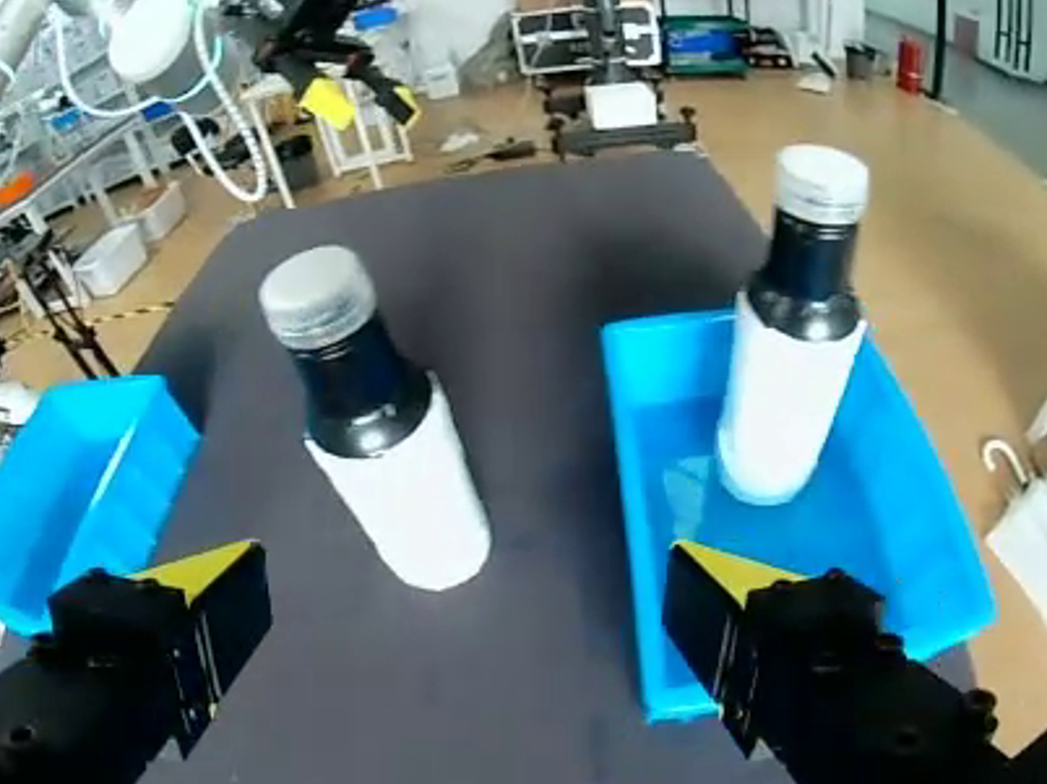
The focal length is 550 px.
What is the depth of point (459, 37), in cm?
359.6
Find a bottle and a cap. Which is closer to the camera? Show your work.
Bottle: pixel (384, 446), depth: about 21.7 cm
Cap: pixel (316, 295), depth: about 18.3 cm
Compare the depths: 18.3 < 21.7
Closer: cap
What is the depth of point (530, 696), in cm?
24.5
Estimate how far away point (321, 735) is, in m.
0.24
